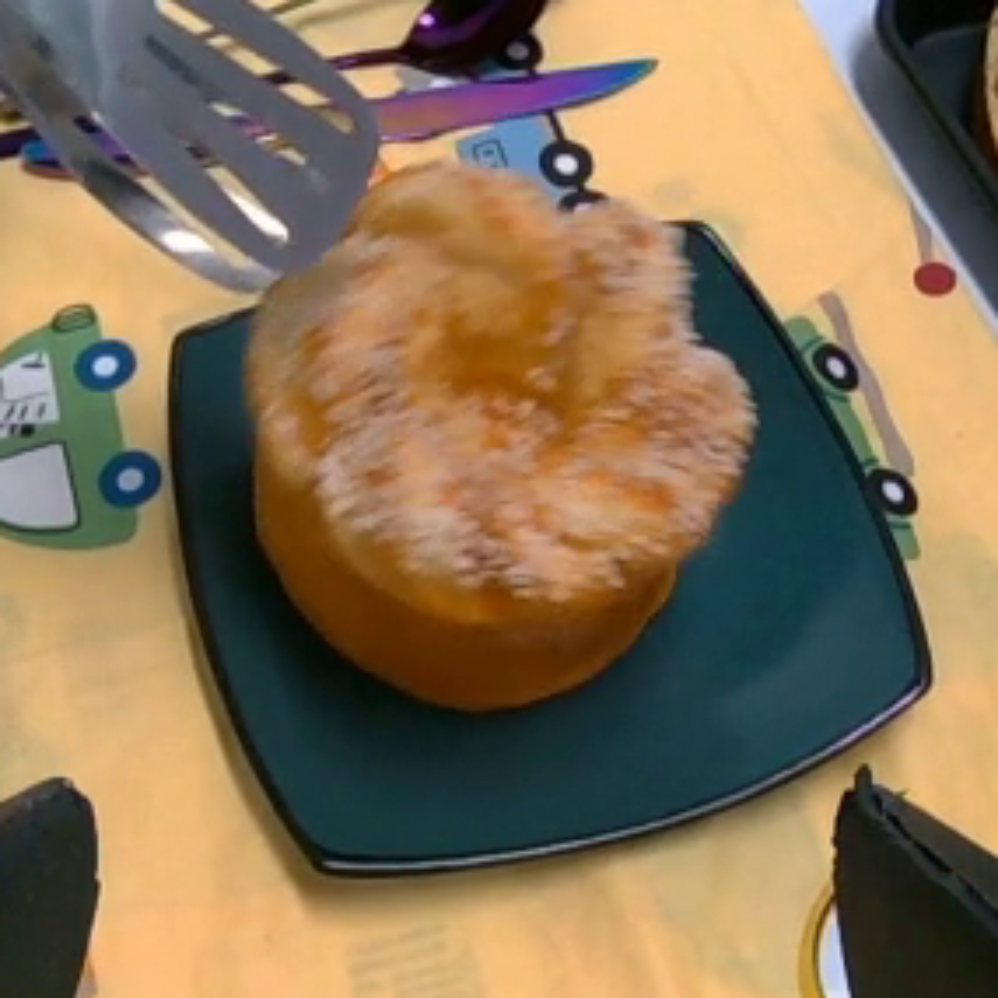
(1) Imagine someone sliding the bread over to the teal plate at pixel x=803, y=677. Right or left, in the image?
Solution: right
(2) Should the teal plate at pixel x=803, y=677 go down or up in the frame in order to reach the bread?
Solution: up
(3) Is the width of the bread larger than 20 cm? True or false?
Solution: false
